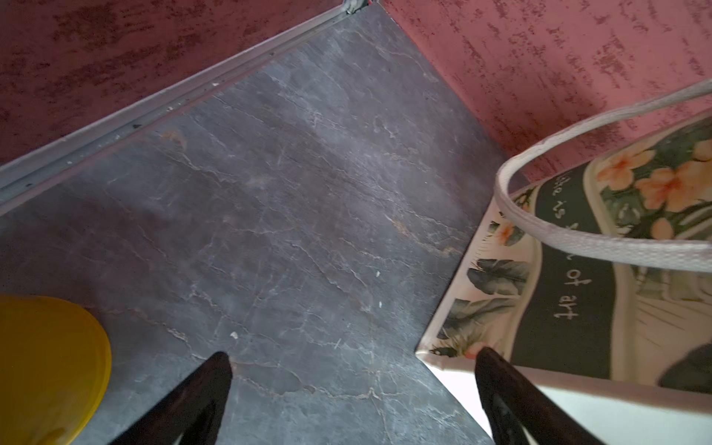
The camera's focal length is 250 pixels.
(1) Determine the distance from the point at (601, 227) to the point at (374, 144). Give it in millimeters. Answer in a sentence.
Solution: They're about 238 mm apart.
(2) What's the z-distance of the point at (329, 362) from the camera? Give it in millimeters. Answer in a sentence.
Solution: It's about 220 mm away.
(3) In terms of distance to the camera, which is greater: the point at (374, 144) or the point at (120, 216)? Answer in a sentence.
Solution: The point at (374, 144) lies farther out.
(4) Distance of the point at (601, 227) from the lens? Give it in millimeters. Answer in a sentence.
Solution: Its depth is about 214 mm.
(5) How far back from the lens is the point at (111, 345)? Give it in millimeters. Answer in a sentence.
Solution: The point at (111, 345) sits about 160 mm away.
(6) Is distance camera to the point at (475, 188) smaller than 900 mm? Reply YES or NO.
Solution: YES
